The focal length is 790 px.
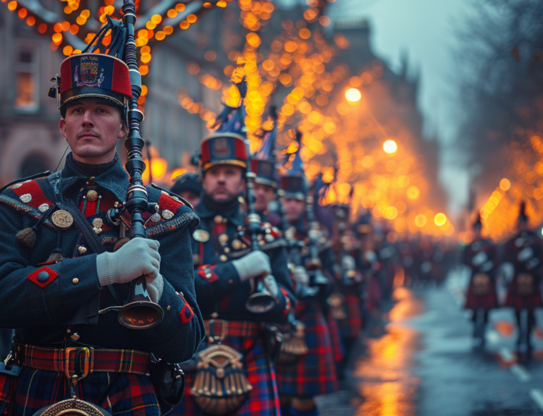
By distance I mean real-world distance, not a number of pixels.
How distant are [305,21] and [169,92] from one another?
1775 cm

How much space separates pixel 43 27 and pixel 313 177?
14.5ft

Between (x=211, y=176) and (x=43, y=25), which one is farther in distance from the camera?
(x=43, y=25)

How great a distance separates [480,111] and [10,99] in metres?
27.2

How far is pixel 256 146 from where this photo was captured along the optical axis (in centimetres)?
1020

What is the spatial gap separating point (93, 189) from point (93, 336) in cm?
53

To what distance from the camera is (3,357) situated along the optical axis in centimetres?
711

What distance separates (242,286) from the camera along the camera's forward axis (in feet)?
15.3

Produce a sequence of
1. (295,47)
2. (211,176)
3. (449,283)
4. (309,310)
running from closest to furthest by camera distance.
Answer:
(211,176)
(309,310)
(295,47)
(449,283)

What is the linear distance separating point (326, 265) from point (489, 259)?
5.09 m

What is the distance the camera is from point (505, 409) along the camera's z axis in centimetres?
789

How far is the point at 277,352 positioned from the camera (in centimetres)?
486

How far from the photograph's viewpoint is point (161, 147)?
114 ft

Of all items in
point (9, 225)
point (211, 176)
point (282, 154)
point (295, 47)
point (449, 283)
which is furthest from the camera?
point (449, 283)

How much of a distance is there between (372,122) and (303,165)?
3734 cm

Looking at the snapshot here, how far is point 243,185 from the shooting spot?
5613mm

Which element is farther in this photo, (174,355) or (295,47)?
(295,47)

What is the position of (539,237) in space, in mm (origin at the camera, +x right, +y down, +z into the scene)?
(4483, 497, 13273)

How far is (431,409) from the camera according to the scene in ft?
25.5

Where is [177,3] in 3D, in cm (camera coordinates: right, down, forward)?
(-102, -223, 861)

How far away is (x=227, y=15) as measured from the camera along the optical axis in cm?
2700

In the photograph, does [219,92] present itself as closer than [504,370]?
No

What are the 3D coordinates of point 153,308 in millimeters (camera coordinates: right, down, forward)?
(-371, 318, 2500)
